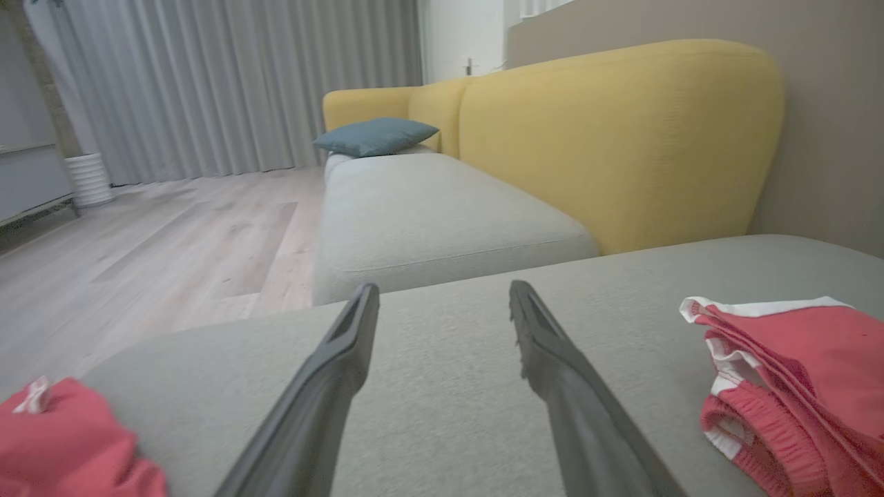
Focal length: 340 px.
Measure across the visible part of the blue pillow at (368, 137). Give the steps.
True size ≈ 64.2 cm
Edges: (314, 142), (438, 132)
Apparent size = √((438 − 314)² + (142 − 132)²) = 124 px
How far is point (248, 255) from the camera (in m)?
1.462
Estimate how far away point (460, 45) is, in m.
2.231
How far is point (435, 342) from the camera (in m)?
0.317
